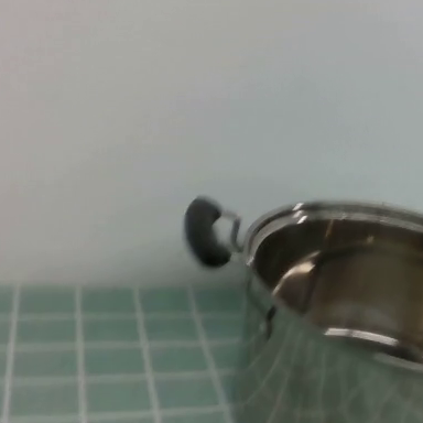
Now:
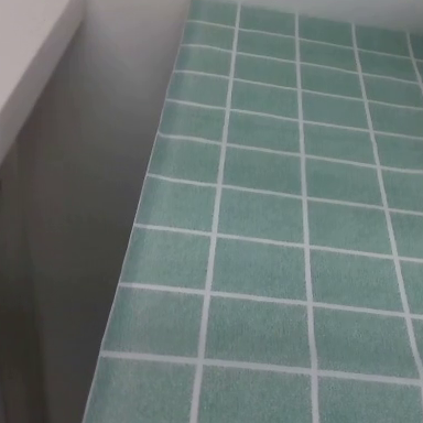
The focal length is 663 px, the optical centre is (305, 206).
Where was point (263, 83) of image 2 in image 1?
[44, 378]
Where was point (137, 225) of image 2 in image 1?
out of view
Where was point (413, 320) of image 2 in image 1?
out of view
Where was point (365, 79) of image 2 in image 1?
[150, 351]
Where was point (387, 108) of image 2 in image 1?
[171, 381]
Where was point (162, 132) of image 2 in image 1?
out of view
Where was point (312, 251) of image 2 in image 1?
out of view
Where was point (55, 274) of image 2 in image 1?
out of view
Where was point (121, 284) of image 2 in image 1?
out of view
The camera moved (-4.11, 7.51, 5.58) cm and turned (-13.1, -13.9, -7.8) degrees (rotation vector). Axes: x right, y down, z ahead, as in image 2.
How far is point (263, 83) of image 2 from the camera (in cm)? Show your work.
Match in image 1: (44, 378)
Lens distortion: small
Corrected for the turn = (44, 378) rotated by (13.1, 13.9, 7.8) degrees = (212, 194)
Parallax in y = 194 − 83 = 111 px
Pixels from centre = 194 − 206 = -12 px
Depth = (focal length × move down − pixels from centre × move ahead) ÷ parallax = (663 × 7.51 − (-12) × 5.58) ÷ 111 = (4979.13 − (-66.96)) ÷ 111 = 5046.09 ÷ 111 = 45.5 cm
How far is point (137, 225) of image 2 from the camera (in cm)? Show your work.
Match in image 1: out of view, so can't triangulate
Depth by eye ≈ 33.1 cm
